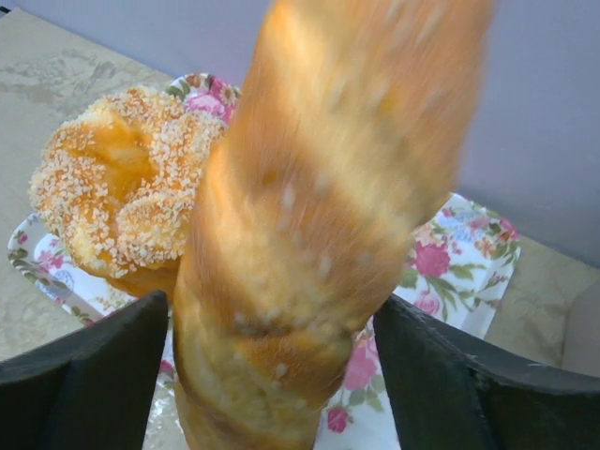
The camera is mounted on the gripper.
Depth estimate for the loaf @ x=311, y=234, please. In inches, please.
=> 3.9
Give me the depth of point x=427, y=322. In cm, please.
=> 11.1
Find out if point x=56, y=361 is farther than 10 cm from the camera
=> no
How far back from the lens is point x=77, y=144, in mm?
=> 229
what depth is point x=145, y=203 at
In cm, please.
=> 20.6
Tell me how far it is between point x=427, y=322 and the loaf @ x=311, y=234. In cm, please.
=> 4.1
